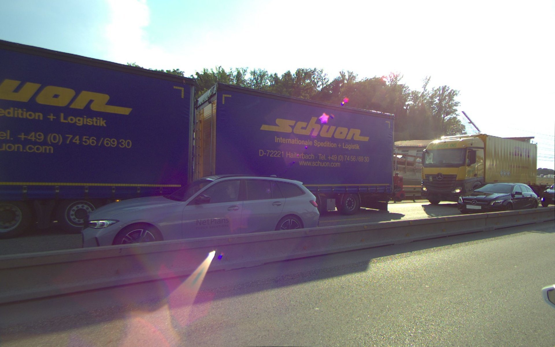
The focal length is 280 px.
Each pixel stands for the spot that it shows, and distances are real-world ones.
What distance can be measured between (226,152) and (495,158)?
16.8 metres

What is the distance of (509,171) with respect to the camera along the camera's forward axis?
1798 cm

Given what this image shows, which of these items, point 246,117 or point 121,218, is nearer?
point 121,218

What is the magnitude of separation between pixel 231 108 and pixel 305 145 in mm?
2862

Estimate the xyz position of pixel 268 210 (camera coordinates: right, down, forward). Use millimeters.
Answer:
(-224, 670, 5639)

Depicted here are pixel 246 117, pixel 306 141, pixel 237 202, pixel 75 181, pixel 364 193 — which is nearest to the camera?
pixel 237 202

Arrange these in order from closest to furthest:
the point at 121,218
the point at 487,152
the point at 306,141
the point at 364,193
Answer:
the point at 121,218
the point at 306,141
the point at 364,193
the point at 487,152

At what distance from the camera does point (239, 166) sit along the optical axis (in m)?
8.63

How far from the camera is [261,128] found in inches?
354

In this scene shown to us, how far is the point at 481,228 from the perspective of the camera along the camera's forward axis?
839 centimetres

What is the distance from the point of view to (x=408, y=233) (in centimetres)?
681

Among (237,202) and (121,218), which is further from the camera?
(237,202)

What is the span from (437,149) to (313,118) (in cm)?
1178

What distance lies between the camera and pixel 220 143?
829 centimetres

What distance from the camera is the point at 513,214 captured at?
32.6 feet

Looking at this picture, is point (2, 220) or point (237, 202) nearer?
point (237, 202)

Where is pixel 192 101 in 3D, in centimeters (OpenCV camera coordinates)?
(-243, -199, 790)

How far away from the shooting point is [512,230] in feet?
27.4

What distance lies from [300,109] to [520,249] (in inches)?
270

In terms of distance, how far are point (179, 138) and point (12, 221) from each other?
3.94 meters

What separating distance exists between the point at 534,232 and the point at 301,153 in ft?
23.7

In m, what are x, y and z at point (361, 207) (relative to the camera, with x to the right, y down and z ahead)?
(3.78, 1.41, 13.08)

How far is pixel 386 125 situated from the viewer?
1181 centimetres
